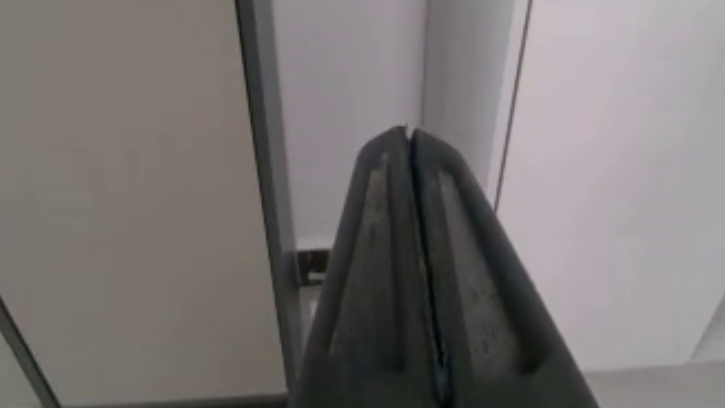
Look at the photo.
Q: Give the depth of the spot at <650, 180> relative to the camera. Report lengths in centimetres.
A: 60.3cm
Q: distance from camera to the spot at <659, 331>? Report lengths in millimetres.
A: 754mm
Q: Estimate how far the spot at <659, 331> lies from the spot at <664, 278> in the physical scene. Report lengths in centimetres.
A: 8.8cm
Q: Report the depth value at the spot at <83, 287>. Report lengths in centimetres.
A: 61.4cm
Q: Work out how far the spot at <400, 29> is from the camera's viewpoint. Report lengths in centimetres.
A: 79.0cm
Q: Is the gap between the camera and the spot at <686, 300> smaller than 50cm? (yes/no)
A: no
